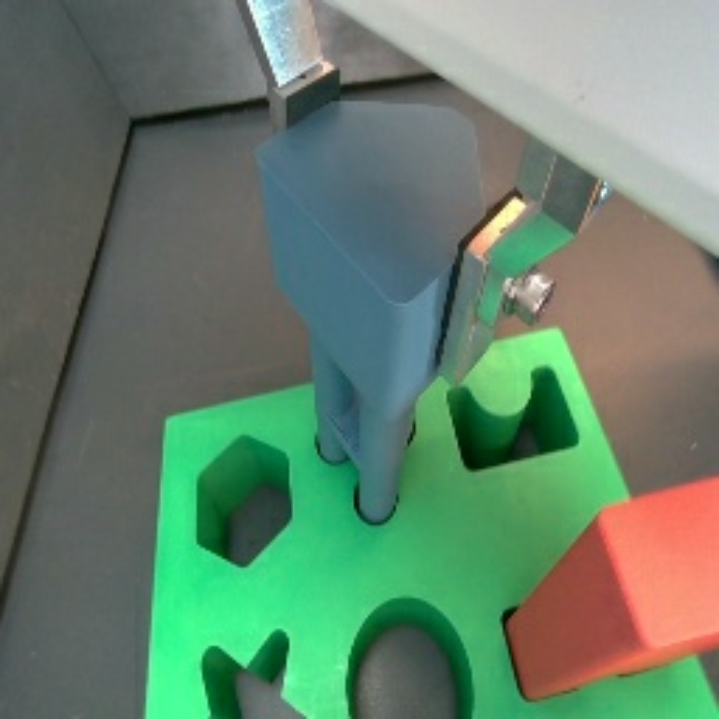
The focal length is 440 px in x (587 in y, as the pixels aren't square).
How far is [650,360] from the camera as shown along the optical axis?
0.295 m

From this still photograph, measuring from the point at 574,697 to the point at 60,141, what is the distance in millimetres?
474

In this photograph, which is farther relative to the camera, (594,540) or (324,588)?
(324,588)

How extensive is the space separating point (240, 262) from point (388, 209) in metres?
0.263

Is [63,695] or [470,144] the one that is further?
[63,695]

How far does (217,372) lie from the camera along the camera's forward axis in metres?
0.319

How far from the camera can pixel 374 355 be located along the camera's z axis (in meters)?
0.125

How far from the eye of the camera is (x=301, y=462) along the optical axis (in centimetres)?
22.9

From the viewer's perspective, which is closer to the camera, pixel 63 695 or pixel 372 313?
pixel 372 313

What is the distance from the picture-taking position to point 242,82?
17.78 inches

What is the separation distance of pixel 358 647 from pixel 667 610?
0.140 m

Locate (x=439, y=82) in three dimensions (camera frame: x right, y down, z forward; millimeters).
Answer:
(92, -219, 455)

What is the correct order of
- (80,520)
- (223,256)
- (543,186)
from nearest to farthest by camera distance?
(543,186) → (80,520) → (223,256)

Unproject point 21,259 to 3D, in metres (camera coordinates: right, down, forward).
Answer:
(-0.248, -0.058, 0.327)

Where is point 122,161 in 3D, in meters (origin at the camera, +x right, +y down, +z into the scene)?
(-0.230, -0.152, 0.439)

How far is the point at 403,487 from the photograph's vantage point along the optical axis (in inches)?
8.62

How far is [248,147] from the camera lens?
432mm

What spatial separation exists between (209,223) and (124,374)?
0.413 ft

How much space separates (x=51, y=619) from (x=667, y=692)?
1.019 ft

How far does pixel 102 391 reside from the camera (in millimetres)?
320

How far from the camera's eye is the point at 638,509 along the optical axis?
0.351 feet

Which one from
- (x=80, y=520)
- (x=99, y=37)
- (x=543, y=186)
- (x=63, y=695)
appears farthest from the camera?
(x=99, y=37)

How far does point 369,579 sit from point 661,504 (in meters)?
0.126
